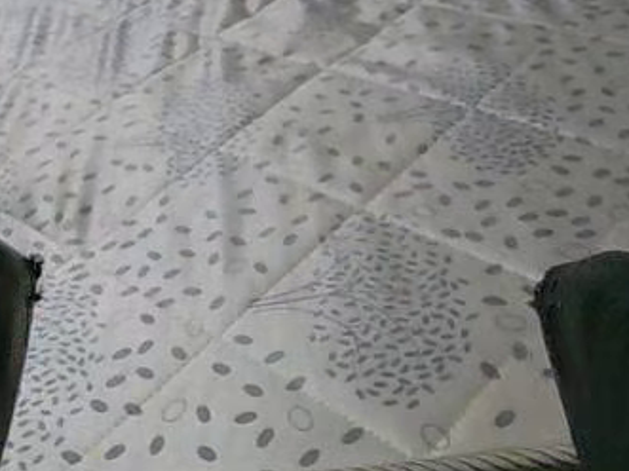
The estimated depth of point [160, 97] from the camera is 475 mm.
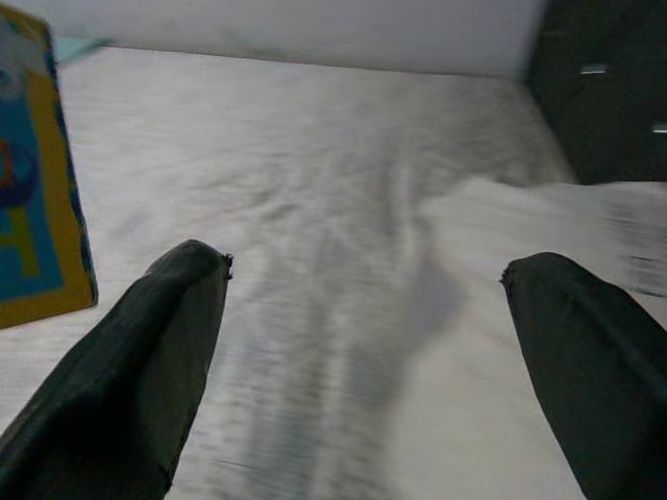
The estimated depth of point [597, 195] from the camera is 470 mm.
